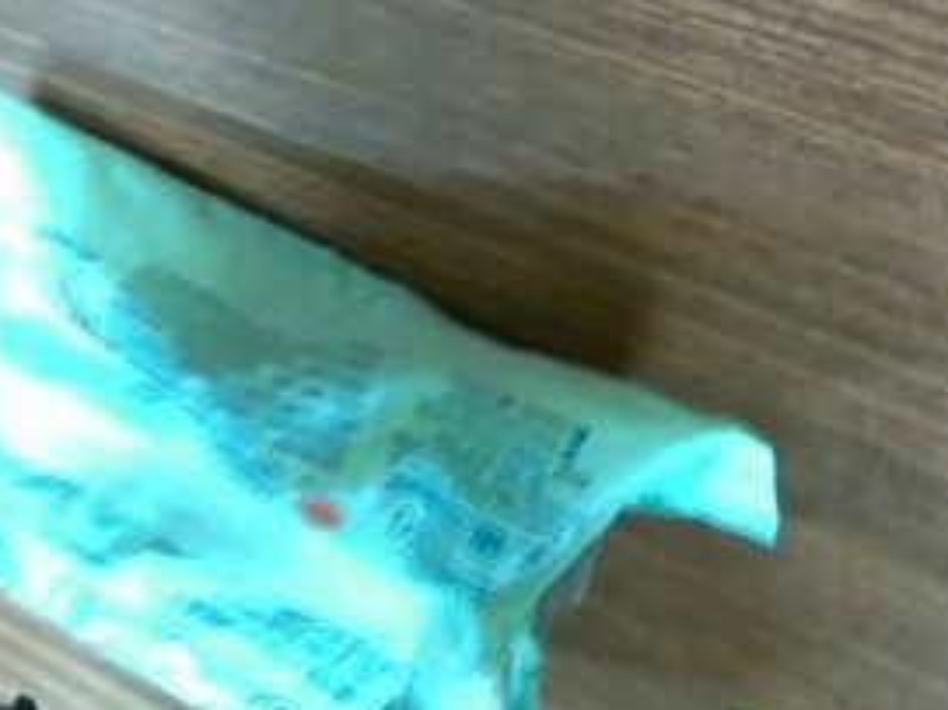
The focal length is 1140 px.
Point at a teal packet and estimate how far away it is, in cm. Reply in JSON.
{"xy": [302, 484], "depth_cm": 13.4}
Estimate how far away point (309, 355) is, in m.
0.14
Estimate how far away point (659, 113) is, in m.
0.13
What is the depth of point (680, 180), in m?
0.14
